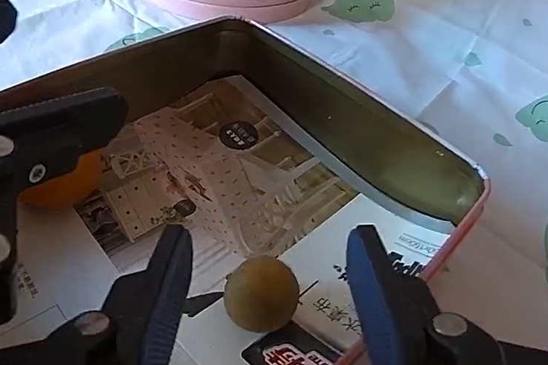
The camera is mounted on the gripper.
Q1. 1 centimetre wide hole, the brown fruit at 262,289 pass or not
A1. no

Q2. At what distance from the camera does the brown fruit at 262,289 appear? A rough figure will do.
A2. roughly 13 centimetres

